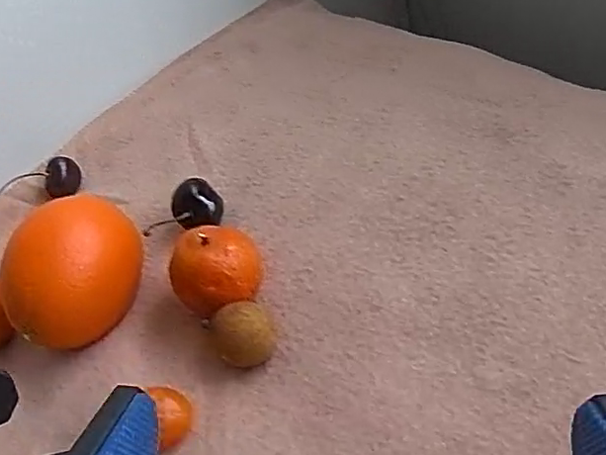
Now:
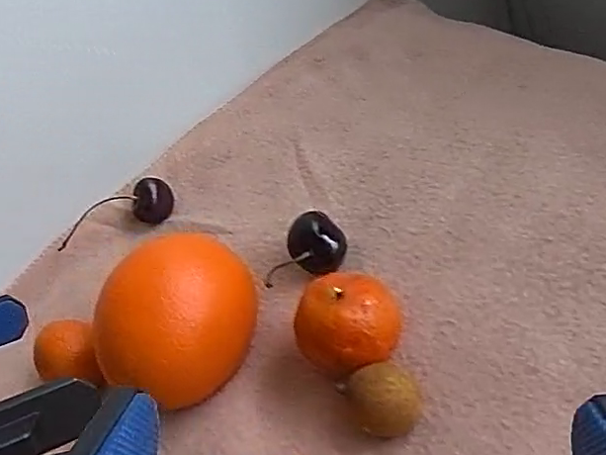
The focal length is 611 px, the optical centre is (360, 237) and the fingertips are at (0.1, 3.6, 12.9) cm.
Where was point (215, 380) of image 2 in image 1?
[103, 323]
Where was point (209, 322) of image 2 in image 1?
[99, 272]
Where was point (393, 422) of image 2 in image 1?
[247, 350]
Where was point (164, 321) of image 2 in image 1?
[62, 271]
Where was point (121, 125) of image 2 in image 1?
[36, 108]
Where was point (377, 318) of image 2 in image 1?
[238, 262]
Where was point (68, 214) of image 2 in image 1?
out of view
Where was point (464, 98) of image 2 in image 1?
[339, 81]
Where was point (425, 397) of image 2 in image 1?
[281, 333]
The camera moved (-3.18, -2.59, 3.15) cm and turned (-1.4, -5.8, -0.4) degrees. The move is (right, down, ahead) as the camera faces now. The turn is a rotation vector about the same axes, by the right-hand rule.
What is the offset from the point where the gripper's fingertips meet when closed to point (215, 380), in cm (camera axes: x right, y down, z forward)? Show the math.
Match in image 1: (103, 323)
Lens distortion: significant, but it mostly cancels in the depth
Without the rotation = (103, 323) rotated by (1.4, 5.8, 0.4) degrees = (173, 303)
Parallax in y = 303 - 380 = -77 px
Pixels from centre = 303 - 237 = 66 px
Depth = (focal length * move down - pixels from centre * move ahead) / parallax = (611 * (-2.59) - 66 * 3.15) / (-77) = (-1582.49 - 207.9) / (-77) = -1790.39 / (-77) = 23.3 cm
Right of the camera: about -5.7 cm
Down from the camera: about 5.7 cm
From the fingertips = (right, down, depth) - fingertips = (-5.7, 5.7, 23.3) - (0.1, 3.6, 12.9) = (-5.8, 2.1, 10.4) cm
Is that point where the fingertips would close? no
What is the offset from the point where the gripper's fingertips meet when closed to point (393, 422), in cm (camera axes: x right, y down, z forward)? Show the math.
Match in image 1: (247, 350)
Lens distortion: small
Without the rotation = (247, 350) rotated by (1.4, 5.8, 0.4) degrees = (310, 333)
Parallax in y = 333 - 422 = -89 px
Pixels from centre = 333 - 237 = 96 px
Depth = (focal length * move down - pixels from centre * move ahead) / parallax = (611 * (-2.59) - 96 * 3.15) / (-89) = (-1582.49 - 302.4) / (-89) = -1884.89 / (-89) = 21.2 cm
Right of the camera: about 1.2 cm
Down from the camera: about 6.6 cm
From the fingertips = (right, down, depth) - fingertips = (1.2, 6.6, 21.2) - (0.1, 3.6, 12.9) = (1.1, 3.0, 8.3) cm
Is that point where the fingertips would close? no
